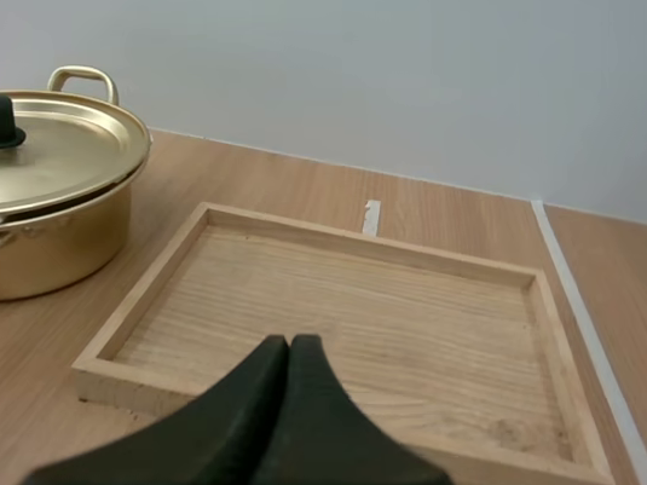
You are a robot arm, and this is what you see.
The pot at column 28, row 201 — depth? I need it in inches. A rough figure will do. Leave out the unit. 10
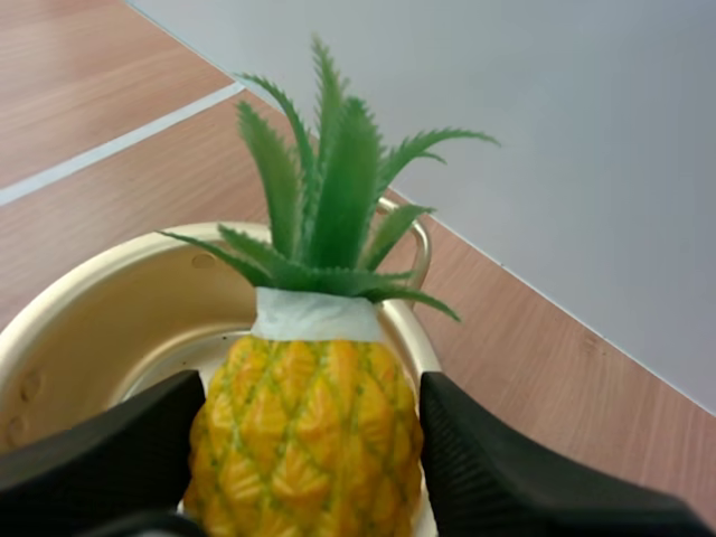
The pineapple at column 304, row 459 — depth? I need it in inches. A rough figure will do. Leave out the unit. 3
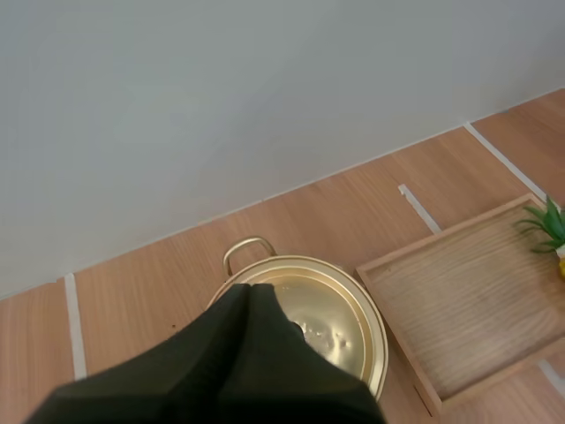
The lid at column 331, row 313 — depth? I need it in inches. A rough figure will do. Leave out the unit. 13
